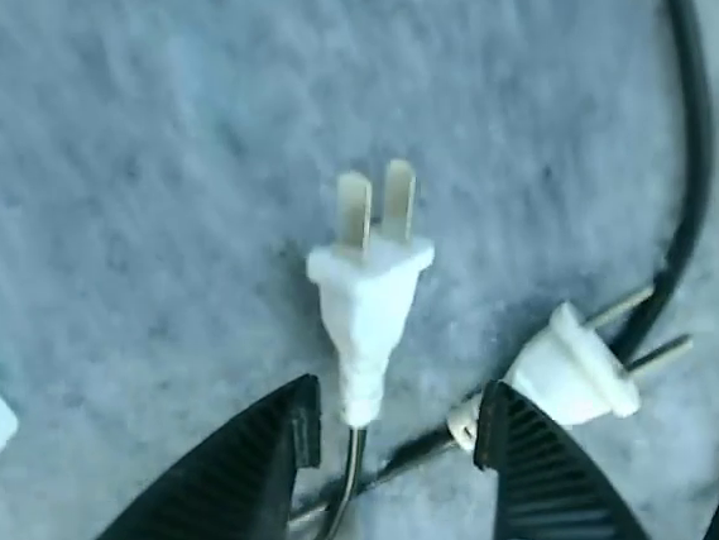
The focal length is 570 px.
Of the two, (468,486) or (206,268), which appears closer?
(206,268)

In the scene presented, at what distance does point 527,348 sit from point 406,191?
0.138ft

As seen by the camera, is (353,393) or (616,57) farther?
(353,393)

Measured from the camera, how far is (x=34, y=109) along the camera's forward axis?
3.86 inches

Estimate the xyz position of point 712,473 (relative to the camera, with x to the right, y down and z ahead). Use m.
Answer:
(0.082, 0.047, 0.131)

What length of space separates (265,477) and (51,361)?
0.056 m

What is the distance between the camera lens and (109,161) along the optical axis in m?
0.102

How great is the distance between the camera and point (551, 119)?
9.8cm

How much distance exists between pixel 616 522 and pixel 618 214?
0.175ft

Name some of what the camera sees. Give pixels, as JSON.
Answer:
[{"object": "thin black cord", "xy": [348, 474]}, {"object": "white flat-bladed two-prong plug", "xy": [369, 280]}]

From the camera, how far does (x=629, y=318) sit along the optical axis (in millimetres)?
114

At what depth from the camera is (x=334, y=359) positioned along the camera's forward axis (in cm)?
11.8

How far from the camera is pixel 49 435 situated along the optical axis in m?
0.126

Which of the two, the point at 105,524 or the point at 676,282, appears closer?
the point at 676,282

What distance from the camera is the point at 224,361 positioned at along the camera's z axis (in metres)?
0.118

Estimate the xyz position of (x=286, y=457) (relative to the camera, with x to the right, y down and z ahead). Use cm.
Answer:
(-1.3, 3.4, 10.5)

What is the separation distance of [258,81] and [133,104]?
0.022 m

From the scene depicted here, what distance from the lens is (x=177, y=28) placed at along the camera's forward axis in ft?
0.305
